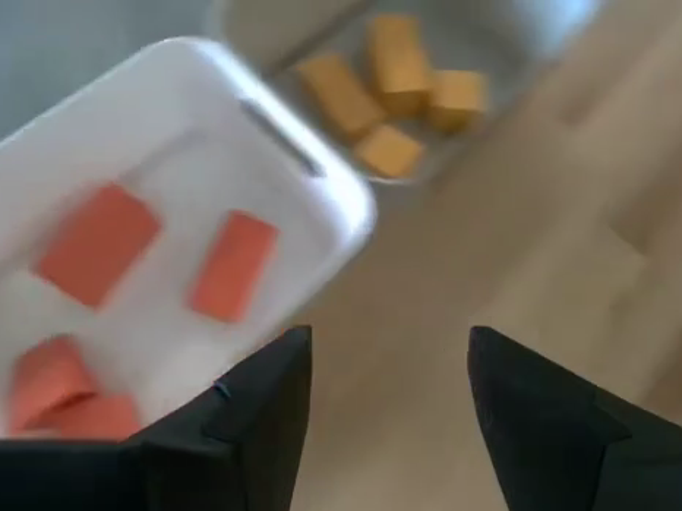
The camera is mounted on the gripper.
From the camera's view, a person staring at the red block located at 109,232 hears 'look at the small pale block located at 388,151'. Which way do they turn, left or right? Right.
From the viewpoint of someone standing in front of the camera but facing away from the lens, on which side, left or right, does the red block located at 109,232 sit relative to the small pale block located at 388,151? Left.
